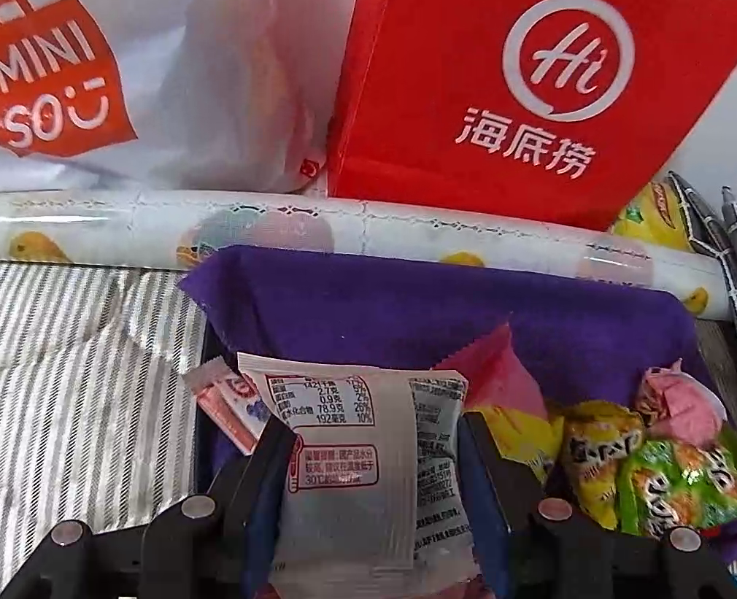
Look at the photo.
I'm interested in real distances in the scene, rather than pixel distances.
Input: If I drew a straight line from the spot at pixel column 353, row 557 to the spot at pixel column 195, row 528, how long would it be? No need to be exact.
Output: roughly 4 cm
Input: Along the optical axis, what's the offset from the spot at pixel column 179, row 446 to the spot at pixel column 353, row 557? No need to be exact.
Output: roughly -10 cm
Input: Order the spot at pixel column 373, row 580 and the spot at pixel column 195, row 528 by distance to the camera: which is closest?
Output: the spot at pixel column 195, row 528
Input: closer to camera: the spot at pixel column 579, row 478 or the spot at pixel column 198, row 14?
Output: the spot at pixel column 198, row 14
